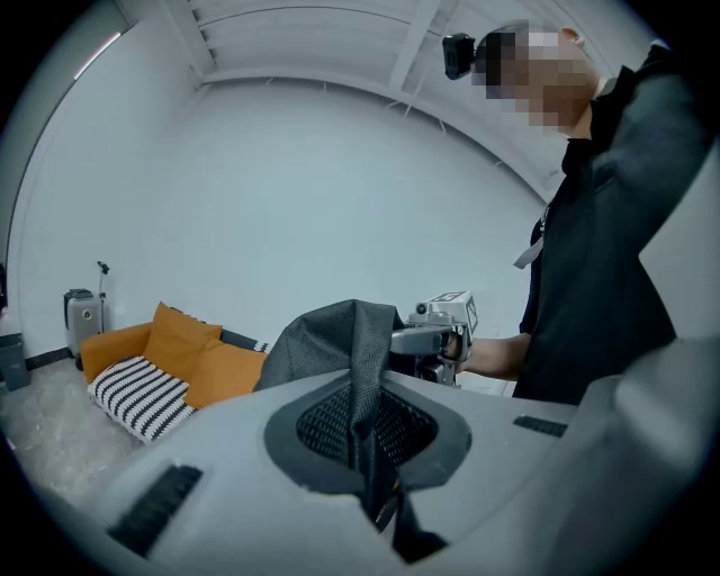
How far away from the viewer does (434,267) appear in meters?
1.134

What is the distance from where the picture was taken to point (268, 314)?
37.92 inches

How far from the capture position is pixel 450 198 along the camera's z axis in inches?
45.15

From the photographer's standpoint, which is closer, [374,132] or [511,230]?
[374,132]

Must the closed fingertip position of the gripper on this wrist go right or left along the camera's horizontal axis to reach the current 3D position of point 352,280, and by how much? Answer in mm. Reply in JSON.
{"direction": "left", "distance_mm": 59}

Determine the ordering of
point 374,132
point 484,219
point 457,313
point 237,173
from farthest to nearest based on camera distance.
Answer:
point 484,219 > point 374,132 > point 237,173 > point 457,313

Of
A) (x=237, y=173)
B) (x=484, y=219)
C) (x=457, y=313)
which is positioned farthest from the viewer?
(x=484, y=219)

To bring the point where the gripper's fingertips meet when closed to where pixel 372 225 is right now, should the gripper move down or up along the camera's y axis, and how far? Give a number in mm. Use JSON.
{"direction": "up", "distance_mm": 452}

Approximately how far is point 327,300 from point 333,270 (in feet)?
0.622

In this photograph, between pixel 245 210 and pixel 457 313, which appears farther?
pixel 245 210

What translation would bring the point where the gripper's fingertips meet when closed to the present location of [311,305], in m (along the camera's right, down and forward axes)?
(-0.312, 0.059, 0.896)

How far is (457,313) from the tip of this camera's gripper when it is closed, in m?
0.188

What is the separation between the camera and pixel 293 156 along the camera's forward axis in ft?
3.119

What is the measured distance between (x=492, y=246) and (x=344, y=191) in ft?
4.206

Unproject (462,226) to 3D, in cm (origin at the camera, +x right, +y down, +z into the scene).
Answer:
(79.7, -47.4, 116.9)

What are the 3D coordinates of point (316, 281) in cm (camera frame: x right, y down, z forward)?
(-26.9, -3.2, 101.0)

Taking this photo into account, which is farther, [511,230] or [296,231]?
[511,230]

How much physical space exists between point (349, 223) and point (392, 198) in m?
0.352

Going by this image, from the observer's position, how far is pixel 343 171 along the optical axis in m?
1.011

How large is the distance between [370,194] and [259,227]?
2.465 feet

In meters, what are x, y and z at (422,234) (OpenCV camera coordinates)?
(0.427, -0.366, 1.113)

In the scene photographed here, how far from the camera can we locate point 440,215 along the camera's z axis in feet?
3.718

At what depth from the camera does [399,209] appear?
3.548ft

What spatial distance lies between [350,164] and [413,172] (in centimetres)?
46.8

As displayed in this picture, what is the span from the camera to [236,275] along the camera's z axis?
922 millimetres

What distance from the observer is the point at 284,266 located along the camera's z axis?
97.3 centimetres

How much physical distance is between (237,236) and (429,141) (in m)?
1.642
